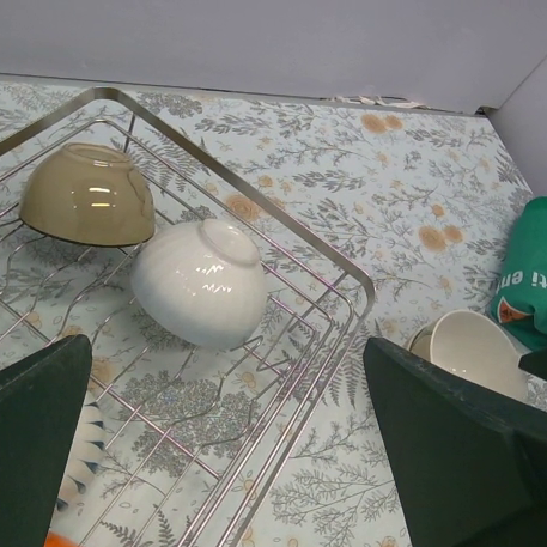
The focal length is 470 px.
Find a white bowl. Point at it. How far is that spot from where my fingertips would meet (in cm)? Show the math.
Where the fingertips would meet: pixel (226, 348), depth ≈ 14.9 cm
White bowl: pixel (196, 274), depth ≈ 34.7 cm
Ahead = object depth - fingertip depth = 34.7 - 14.9 = 19.8 cm
Right of the fingertips ≈ -2.4 cm
Down from the fingertips ≈ -3.0 cm
Distance = √(ahead² + right² + down²) = √(19.8² + (-2.4)² + (-3.0)²) = 20.2 cm
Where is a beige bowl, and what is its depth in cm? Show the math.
Position in the image: (87, 196)
Opposite edges: (28, 182), (152, 207)
Apparent size = √((152 - 28)² + (207 - 182)²) = 126 px
Physical size ≈ 9.7 cm
Depth = focal length · physical size / apparent size = 470 · 9.7 / 126 = 36.2 cm
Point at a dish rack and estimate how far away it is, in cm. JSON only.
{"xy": [205, 424], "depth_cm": 41.2}
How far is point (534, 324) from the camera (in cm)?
53.4
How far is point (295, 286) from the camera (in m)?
0.502
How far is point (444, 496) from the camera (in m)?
0.095
